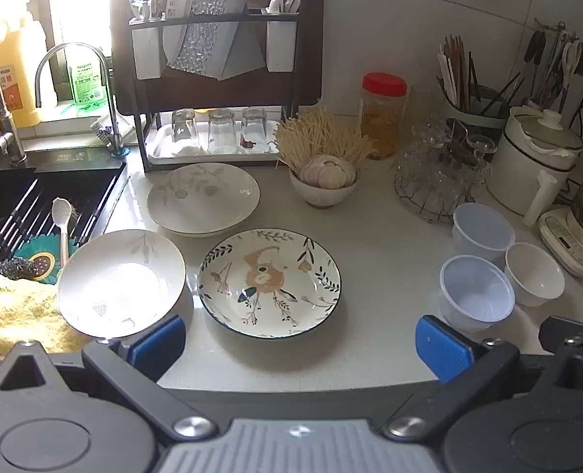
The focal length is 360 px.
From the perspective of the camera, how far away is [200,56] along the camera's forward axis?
0.544m

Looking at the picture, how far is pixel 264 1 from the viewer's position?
51.5 centimetres

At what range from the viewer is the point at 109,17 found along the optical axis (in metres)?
0.546

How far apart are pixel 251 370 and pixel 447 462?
1.258 feet

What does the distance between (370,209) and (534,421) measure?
1.942 feet

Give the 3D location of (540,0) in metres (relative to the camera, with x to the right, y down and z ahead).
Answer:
(0.579, -0.553, 0.565)

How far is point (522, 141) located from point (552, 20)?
0.389m

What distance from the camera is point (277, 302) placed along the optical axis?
467 millimetres

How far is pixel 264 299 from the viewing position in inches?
18.50

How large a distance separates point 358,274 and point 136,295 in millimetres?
315

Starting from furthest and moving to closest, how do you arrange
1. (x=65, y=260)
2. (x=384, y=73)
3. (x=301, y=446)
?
(x=384, y=73)
(x=65, y=260)
(x=301, y=446)

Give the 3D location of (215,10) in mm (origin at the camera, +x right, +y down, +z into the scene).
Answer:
(-123, -355, 486)

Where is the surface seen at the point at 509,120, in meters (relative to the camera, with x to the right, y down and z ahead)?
(0.441, -0.236, 0.621)

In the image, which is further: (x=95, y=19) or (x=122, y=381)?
(x=95, y=19)

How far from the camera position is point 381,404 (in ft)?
1.347

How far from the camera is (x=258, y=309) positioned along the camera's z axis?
1.502 ft

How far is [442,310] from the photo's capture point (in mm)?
469

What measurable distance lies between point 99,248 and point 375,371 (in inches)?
16.34

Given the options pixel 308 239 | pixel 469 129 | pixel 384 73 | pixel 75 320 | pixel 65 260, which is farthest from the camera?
pixel 384 73

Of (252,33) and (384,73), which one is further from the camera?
(384,73)

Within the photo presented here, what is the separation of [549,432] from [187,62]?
2.093 ft

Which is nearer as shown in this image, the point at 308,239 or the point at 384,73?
the point at 308,239

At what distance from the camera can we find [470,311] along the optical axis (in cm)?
47.8
